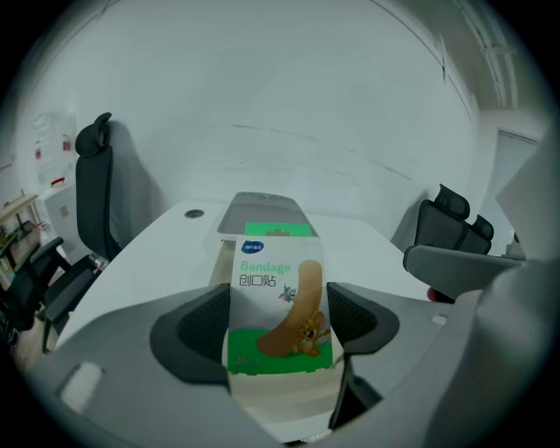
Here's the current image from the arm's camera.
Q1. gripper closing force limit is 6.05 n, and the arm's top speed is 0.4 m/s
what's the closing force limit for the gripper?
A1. the closing force limit is 6.05 n.

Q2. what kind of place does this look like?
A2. it looks like an office or meeting room with a long white table.

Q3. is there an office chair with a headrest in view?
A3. yes, there is

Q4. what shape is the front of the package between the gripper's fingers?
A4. a rectangle

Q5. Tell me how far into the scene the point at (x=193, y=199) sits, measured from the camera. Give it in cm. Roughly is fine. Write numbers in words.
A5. Fifty centimetres.

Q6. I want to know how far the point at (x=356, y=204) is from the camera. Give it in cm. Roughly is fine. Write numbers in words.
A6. Sixty-three centimetres.

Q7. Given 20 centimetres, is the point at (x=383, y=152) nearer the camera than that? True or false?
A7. False.

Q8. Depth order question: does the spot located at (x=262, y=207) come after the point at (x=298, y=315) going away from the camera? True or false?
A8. True.

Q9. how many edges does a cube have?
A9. 12 edges

